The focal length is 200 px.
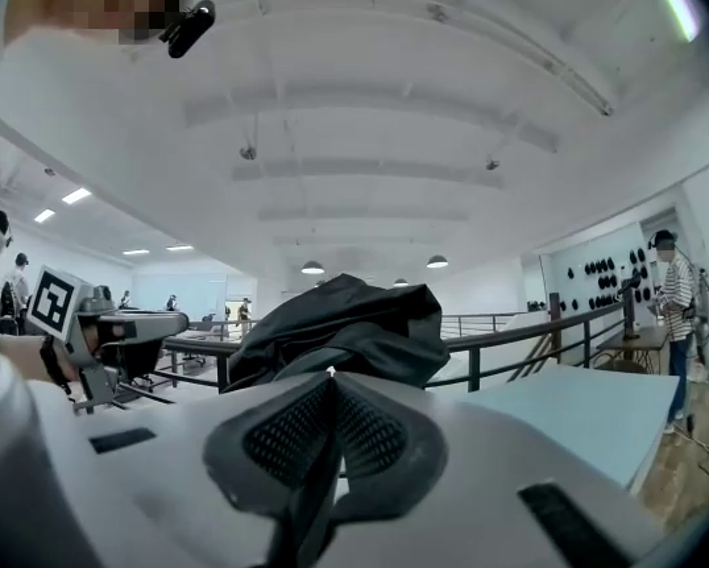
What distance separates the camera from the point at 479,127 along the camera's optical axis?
2082 millimetres

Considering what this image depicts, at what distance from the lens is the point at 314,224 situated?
475.9cm

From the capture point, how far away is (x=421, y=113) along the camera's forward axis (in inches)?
76.90

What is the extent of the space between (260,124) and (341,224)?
308.2 centimetres

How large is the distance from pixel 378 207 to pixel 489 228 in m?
2.79

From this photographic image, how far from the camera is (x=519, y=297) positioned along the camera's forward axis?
3.71m

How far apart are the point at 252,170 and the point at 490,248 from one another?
5474 mm

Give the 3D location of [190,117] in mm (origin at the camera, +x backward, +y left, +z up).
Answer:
(-1576, 2097, 2145)

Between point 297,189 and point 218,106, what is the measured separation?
2.08m

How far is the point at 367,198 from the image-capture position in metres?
4.11

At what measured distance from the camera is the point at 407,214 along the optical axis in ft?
15.10

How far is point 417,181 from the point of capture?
3566 millimetres

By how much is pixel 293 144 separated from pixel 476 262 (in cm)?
508.8

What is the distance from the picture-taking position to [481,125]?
2045 millimetres

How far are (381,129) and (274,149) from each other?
5.459 feet

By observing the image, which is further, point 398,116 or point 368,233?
point 368,233

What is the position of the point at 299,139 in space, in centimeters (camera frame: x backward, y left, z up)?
(-248.4, 79.3, 218.2)

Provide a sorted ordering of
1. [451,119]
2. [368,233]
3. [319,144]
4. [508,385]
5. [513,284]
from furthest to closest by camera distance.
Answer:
[368,233] → [513,284] → [319,144] → [451,119] → [508,385]

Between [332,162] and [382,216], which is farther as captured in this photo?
[382,216]

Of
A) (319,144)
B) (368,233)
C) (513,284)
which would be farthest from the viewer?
(368,233)

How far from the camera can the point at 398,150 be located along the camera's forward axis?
2.88m

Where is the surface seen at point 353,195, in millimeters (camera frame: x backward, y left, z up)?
(-4001, -5, 1879)

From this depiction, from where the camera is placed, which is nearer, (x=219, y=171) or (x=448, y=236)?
(x=219, y=171)
